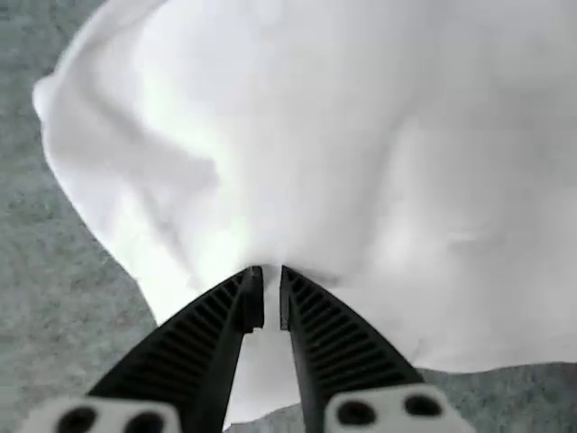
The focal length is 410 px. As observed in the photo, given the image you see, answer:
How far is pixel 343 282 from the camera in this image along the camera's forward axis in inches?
5.48

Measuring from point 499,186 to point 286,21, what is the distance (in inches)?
3.21

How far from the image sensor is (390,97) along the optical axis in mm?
120

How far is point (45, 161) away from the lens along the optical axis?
128 mm

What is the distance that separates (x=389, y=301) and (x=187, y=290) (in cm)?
6.9

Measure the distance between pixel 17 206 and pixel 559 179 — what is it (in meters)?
0.173

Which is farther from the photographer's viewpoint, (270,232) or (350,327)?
(270,232)

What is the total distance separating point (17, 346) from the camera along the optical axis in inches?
6.20

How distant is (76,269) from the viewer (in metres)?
0.144

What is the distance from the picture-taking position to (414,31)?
0.374ft

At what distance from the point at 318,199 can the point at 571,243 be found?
0.283 ft

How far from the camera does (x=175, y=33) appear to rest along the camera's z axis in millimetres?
113

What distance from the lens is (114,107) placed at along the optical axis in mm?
117

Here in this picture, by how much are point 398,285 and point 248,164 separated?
66 mm

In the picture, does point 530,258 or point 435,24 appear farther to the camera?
point 530,258

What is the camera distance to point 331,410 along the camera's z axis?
0.073 meters

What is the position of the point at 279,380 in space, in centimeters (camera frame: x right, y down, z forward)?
(0.0, 6.6, 16.1)

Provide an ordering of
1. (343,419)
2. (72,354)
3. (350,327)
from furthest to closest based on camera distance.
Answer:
(72,354) > (350,327) > (343,419)

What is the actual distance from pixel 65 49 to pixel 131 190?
0.043 metres

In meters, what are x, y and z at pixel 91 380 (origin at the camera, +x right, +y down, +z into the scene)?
(-0.074, 0.067, 0.164)

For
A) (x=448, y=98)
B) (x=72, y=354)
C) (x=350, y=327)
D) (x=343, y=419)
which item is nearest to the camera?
(x=343, y=419)

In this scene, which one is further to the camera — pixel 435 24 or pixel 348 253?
pixel 348 253

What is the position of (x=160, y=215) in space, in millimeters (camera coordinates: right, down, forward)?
(-37, 1, 129)
